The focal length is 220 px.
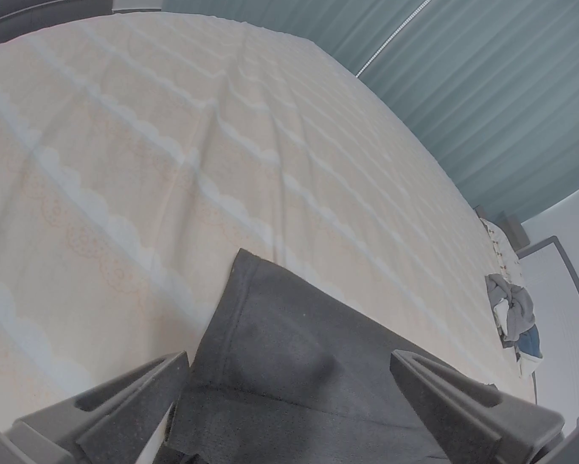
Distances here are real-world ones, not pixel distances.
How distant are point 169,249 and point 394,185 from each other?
399mm

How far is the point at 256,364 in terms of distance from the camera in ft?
0.353

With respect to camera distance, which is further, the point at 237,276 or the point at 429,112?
the point at 429,112

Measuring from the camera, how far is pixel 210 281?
12.7 centimetres

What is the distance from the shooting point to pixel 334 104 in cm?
44.9

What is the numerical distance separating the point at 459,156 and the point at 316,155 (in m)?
1.552

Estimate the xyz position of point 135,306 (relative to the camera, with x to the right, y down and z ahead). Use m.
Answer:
(-0.080, 0.037, 0.096)

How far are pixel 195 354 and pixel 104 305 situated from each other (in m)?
0.054

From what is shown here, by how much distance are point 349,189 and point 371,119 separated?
0.436m

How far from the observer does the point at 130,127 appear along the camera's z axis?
14.6 centimetres

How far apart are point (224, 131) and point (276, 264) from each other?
0.140 metres

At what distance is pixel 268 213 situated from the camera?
18.0 centimetres

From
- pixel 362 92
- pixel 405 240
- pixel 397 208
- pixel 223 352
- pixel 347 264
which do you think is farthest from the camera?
pixel 362 92

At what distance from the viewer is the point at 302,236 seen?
19.0 cm

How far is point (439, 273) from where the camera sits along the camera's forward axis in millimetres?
332

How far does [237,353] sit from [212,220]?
0.088 meters

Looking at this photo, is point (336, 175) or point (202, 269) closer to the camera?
point (202, 269)

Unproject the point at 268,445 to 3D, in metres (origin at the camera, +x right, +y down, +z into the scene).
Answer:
(-0.011, 0.109, 0.083)

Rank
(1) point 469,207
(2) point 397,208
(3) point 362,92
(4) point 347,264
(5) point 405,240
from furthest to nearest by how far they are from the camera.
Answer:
(1) point 469,207 > (3) point 362,92 > (2) point 397,208 > (5) point 405,240 > (4) point 347,264

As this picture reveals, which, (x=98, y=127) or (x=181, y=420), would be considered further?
(x=98, y=127)

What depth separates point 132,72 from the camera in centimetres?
17.6

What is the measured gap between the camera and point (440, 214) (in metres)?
0.517

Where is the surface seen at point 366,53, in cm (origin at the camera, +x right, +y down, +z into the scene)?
(45.9, -108.1, 109.0)
